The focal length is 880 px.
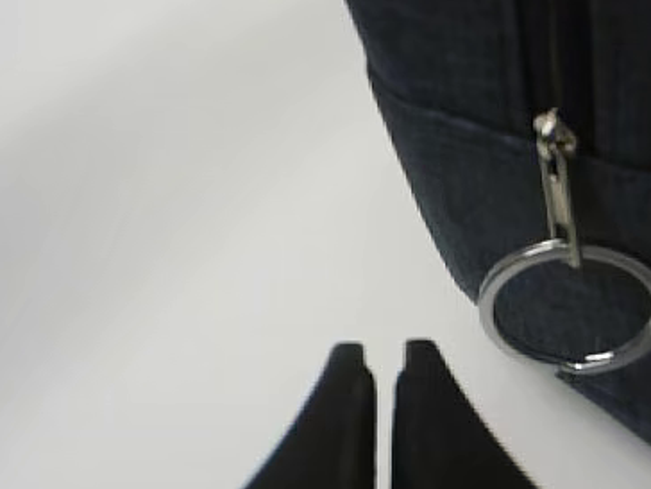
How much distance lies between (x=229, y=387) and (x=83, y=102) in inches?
7.92

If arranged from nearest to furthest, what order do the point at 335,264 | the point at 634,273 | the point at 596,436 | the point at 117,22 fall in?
the point at 634,273
the point at 596,436
the point at 335,264
the point at 117,22

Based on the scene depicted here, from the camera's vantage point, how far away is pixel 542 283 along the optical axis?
14.8 cm

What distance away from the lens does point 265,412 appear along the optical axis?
0.752 ft

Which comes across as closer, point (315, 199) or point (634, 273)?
point (634, 273)

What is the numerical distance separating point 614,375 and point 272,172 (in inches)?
6.38

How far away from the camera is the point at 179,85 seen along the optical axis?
0.369 meters

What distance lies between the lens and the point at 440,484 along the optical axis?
0.083 meters

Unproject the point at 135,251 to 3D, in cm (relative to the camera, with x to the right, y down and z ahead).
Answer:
(-6.4, 0.2, 30.1)

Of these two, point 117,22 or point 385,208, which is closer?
point 385,208

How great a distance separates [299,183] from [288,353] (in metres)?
0.069

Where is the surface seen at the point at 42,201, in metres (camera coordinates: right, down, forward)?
(-0.109, -0.017, 0.350)

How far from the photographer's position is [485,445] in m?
0.089

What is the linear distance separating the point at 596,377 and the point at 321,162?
14.4cm

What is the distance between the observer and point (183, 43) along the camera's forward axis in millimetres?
394

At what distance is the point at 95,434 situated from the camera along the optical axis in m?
0.250

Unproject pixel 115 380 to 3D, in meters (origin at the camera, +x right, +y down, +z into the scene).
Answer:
(-0.061, 0.039, 0.262)

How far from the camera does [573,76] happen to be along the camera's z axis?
0.110 metres

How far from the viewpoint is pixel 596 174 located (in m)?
0.119

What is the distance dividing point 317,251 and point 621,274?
0.460ft

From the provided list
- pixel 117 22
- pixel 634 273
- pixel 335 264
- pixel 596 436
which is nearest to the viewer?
pixel 634 273

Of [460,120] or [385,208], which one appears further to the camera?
[385,208]

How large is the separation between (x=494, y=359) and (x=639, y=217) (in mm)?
96
